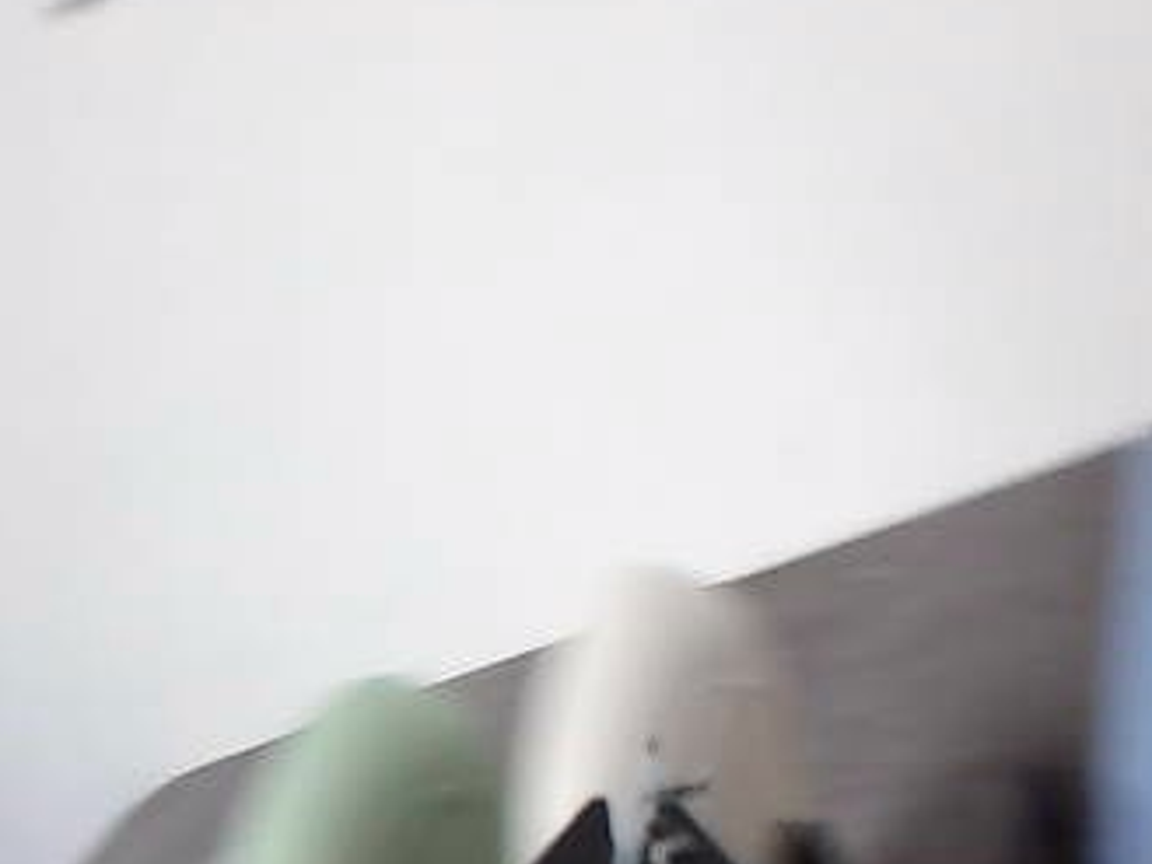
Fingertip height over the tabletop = 11.9 inches
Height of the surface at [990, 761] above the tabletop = 0.0 inches
